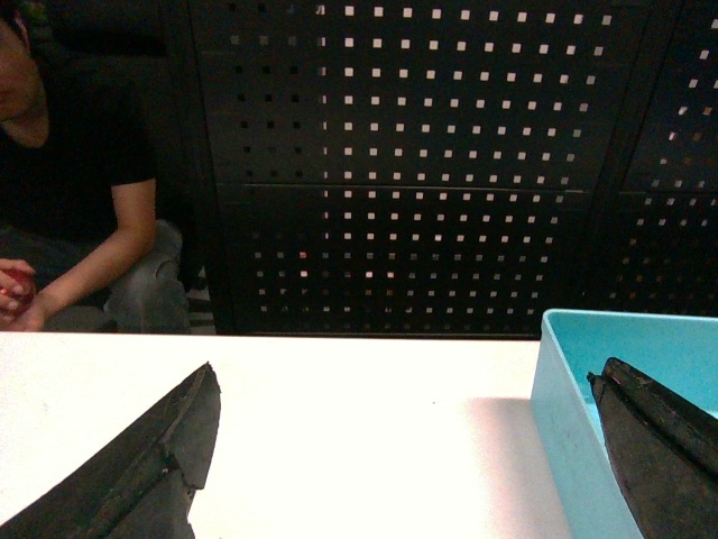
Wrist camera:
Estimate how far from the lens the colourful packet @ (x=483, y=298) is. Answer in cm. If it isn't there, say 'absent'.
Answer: absent
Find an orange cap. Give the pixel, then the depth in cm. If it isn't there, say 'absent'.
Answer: absent
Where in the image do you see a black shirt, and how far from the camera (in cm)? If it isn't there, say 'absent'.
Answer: (x=79, y=168), 87.6cm
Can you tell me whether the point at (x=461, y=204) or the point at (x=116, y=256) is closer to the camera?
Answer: the point at (x=461, y=204)
